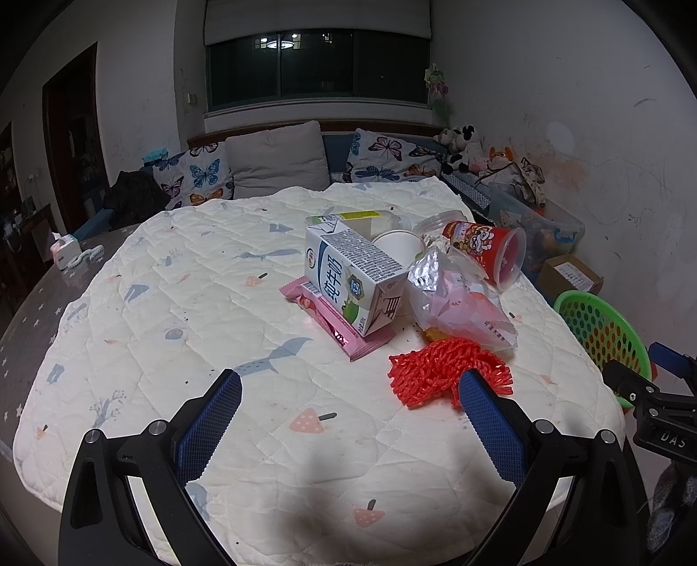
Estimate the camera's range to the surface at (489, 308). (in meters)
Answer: 0.235 meters
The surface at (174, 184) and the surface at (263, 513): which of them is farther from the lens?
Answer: the surface at (174, 184)
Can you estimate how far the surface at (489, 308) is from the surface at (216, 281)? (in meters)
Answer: 0.343 meters
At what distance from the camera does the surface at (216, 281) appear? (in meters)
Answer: 0.347 meters
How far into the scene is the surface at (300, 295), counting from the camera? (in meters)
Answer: 0.302 meters
